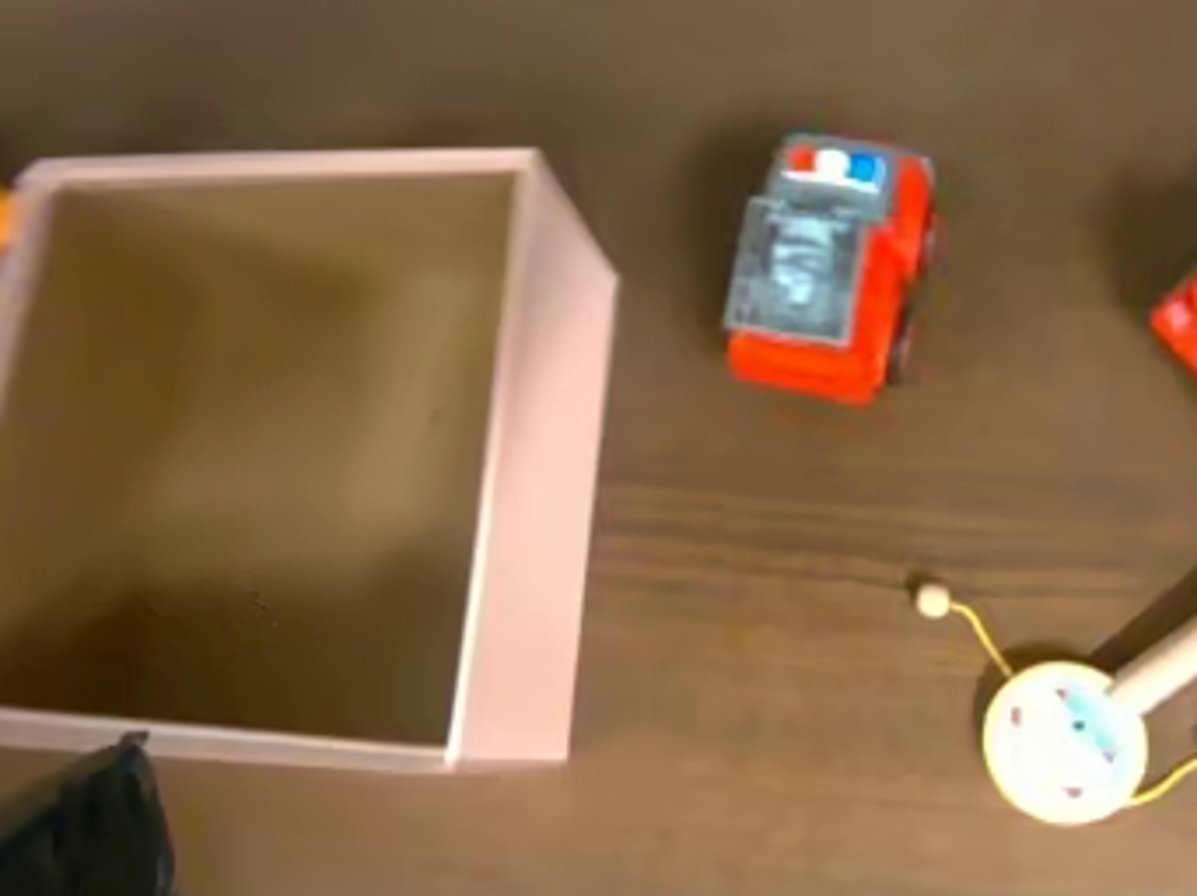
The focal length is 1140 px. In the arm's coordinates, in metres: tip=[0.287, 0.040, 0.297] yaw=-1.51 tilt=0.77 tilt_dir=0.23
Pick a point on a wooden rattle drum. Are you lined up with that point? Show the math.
Wooden rattle drum: pixel (1062, 726)
Where the gripper would land if lowered straight down: (863, 787)
Gap right in the image: about 0.064 m
Gap up in the image: about 0.019 m
Image right, in the arm's axes = (cos(yaw), sin(yaw)) = (cos(-1.51), sin(-1.51)) = (0.061, -0.998)
Image up, in the arm's axes = (-sin(yaw), cos(yaw)) = (0.998, 0.061)
Move = gap right * image right + gap up * image up = 0.064 * (0.061, -0.998) + 0.019 * (0.998, 0.061) = (0.023, -0.063) m
New position = tip + move = (0.287, 0.040) + (0.023, -0.063) = (0.310, -0.023) m
Length of the move = sqrt(0.023^2 + (-0.063)^2) = 0.067 m
Lined up (within 0.02 m)? 0.067 >= 0.02, so no
